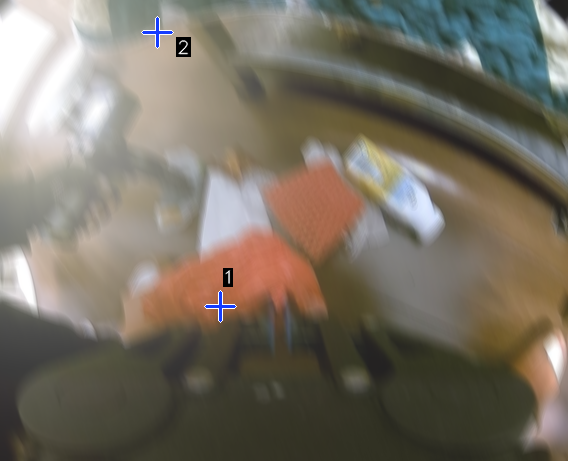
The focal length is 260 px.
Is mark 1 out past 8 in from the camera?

no

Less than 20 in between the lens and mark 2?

yes

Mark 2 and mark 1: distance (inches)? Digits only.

11.5

